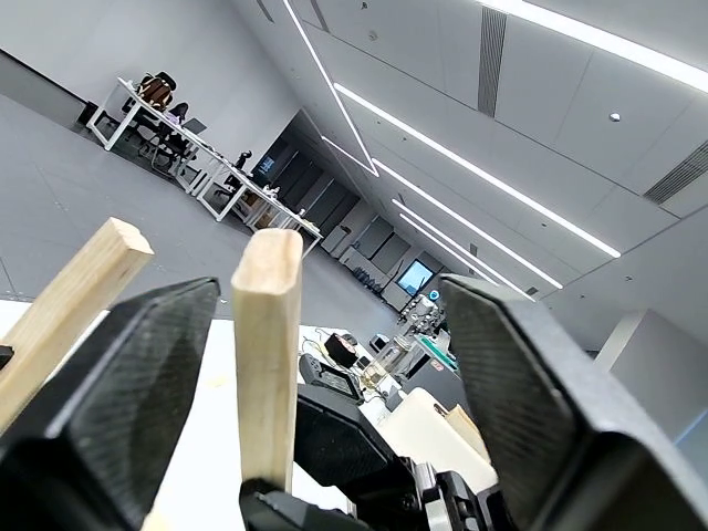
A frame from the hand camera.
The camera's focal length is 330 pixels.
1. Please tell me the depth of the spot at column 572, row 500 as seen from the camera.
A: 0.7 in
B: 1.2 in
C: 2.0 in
C: 2.0 in
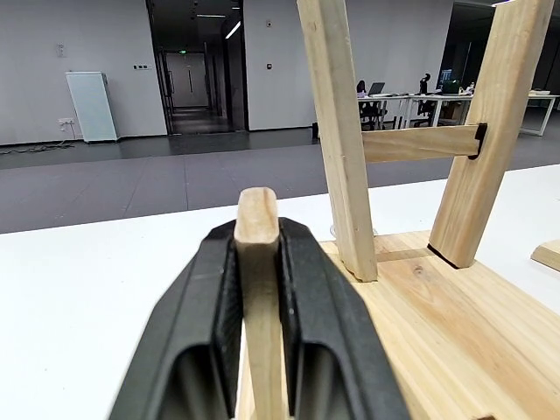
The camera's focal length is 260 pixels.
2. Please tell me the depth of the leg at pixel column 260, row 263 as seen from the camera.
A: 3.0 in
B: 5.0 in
A: 3.0 in
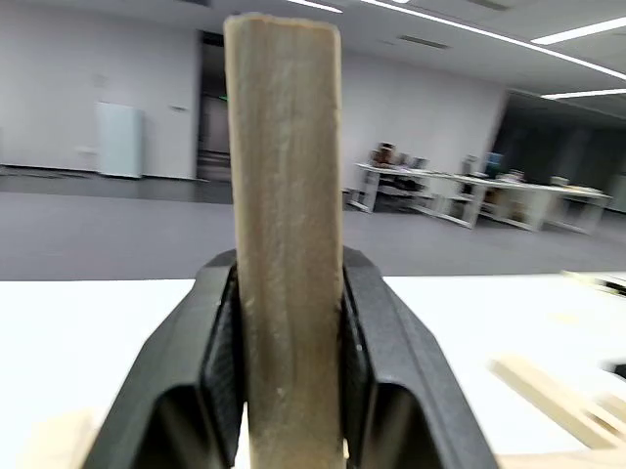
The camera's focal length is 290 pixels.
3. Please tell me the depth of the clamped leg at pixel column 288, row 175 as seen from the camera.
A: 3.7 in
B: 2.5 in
B: 2.5 in
